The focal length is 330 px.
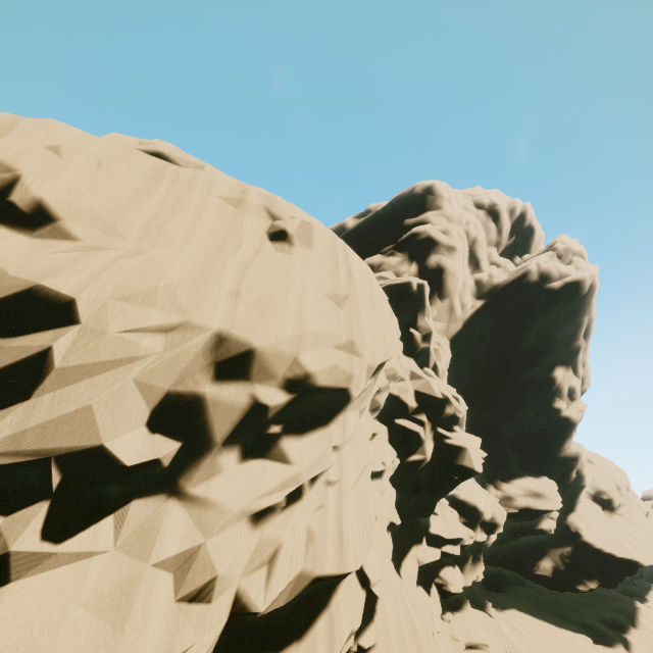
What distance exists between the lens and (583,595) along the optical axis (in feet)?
108

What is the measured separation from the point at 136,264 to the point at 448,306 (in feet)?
74.0

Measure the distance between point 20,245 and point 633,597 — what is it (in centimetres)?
6367

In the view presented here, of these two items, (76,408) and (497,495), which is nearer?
(76,408)

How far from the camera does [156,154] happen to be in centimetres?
980

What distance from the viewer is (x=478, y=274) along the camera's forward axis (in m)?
28.0

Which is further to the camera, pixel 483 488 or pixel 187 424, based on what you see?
pixel 483 488

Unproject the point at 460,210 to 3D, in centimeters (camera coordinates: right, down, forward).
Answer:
(1152, -994, 2803)

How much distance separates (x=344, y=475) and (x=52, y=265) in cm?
737

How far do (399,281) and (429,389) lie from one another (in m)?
5.43

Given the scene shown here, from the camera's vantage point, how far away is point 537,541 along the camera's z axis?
32.9m

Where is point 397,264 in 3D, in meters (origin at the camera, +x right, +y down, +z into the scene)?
(5.01, -4.36, 23.05)

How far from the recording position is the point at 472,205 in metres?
30.7

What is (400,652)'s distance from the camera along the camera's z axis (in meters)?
10.1

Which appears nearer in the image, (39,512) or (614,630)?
(39,512)

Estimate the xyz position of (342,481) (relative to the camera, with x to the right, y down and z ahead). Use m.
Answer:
(0.38, 3.74, 7.91)

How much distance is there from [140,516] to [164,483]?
55cm

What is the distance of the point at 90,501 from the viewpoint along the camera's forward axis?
16.2 feet

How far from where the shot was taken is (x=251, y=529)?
584 centimetres

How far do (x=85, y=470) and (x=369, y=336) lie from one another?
615cm

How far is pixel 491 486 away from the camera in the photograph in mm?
27188

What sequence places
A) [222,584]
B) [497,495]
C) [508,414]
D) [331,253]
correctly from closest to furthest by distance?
1. [222,584]
2. [331,253]
3. [497,495]
4. [508,414]

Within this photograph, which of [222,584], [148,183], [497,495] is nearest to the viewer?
[222,584]
